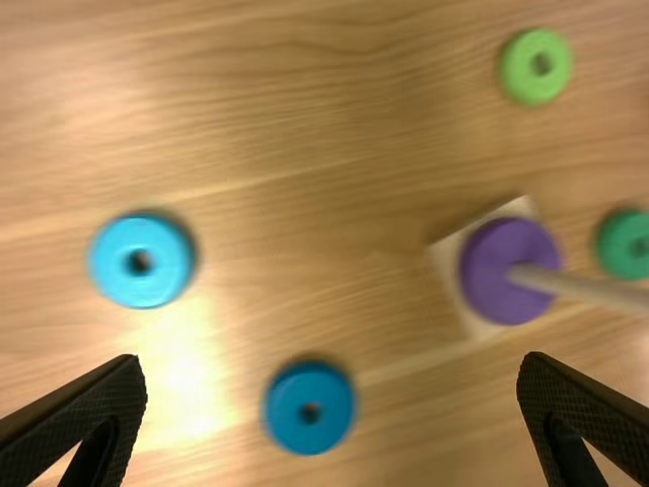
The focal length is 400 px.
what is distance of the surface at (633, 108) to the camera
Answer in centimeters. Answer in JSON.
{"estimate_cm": 32.4}
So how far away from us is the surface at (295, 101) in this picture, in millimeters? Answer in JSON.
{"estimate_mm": 276}
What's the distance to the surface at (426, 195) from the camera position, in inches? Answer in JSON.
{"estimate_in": 11.8}
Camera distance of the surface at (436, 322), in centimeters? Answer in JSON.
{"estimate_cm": 30.9}
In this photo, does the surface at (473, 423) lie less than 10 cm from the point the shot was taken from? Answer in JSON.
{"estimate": false}
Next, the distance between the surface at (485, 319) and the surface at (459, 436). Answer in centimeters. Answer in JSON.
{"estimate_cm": 10.7}
